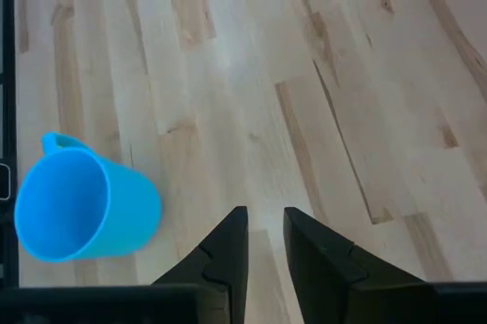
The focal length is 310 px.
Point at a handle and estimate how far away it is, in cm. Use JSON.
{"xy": [54, 140], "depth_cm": 25.7}
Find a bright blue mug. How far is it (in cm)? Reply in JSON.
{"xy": [88, 207], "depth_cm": 29.3}
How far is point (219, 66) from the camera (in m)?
0.326
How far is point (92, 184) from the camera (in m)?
0.288
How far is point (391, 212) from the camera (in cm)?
25.2
